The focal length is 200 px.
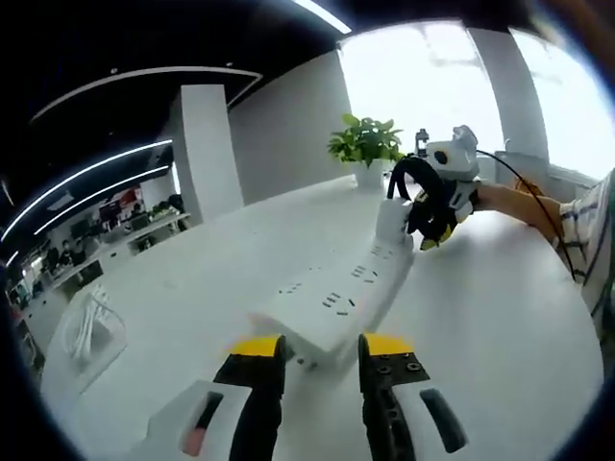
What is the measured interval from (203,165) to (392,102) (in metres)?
2.44

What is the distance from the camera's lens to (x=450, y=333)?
12.0 cm

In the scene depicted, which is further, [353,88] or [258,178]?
[258,178]

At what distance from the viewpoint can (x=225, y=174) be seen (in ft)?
8.18

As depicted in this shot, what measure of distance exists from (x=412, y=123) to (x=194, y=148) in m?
2.63

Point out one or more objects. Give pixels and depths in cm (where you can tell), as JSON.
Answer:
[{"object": "white power strip", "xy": [338, 293], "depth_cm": 14.5}, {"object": "black cord coil", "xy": [411, 178]}, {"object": "potted plant", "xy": [365, 144], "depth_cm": 80.3}, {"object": "white desk", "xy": [500, 327]}]

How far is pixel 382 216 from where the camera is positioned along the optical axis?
226 mm

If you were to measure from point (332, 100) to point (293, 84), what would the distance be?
2.361 ft

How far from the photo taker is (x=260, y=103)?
2.68m

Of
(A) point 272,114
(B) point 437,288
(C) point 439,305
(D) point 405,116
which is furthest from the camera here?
(A) point 272,114

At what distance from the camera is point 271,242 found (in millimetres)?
394

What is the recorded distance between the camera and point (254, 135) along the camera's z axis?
9.941 ft

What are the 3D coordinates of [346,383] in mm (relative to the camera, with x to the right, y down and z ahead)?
(19, 91, 108)

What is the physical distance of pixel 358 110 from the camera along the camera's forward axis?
208.1cm

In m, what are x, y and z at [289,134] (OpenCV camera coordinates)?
(-0.398, -1.588, 2.677)

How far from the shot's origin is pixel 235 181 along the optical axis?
2.65 meters

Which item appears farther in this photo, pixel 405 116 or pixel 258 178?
pixel 258 178

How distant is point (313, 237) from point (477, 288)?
282mm
